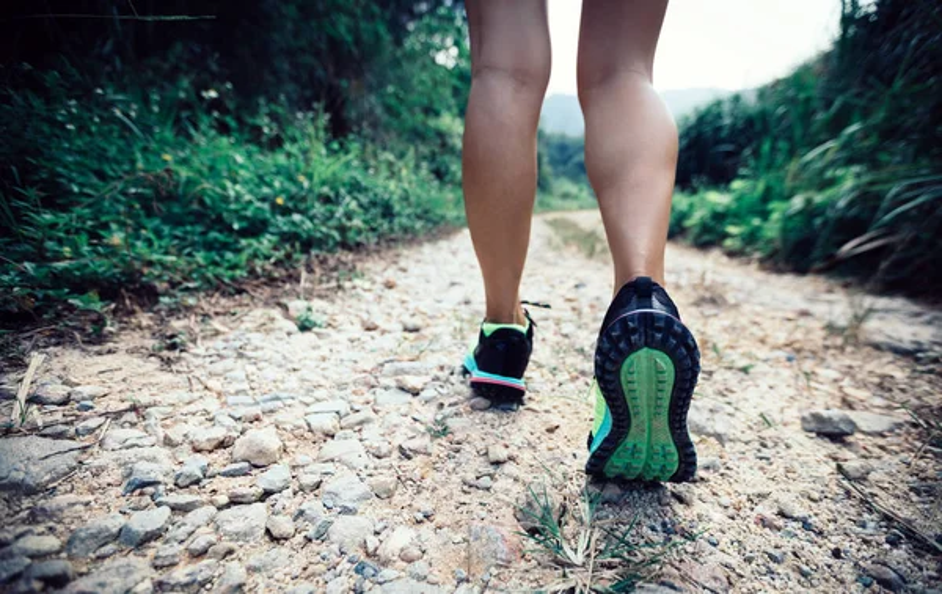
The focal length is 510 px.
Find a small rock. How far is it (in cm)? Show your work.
Pixel: (94, 535)
Endpoints: (66, 552), (123, 517)
Apparent span = √((123 - 66)² + (552 - 517)²) = 67 px
Real span ≈ 5.3 cm
Distance from the camera = focal length · real span / apparent span = 510 · 5.3 / 67 = 40.3 cm
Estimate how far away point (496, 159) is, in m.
0.55
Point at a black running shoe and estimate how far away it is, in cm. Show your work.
Pixel: (644, 388)
Endpoints: (641, 478), (646, 277)
Apparent span = √((646 - 641)² + (478 - 277)²) = 201 px
Real span ≈ 18.2 cm
Distance from the camera = focal length · real span / apparent span = 510 · 18.2 / 201 = 46.2 cm
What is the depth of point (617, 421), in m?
0.47
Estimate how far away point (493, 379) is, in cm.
64.9
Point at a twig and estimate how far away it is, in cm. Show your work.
Pixel: (25, 388)
Endpoints: (13, 421), (40, 354)
Apparent span = √((40 - 13)² + (421 - 354)²) = 72 px
Real span ≈ 7.6 cm
Distance from the camera = focal length · real span / apparent span = 510 · 7.6 / 72 = 53.8 cm
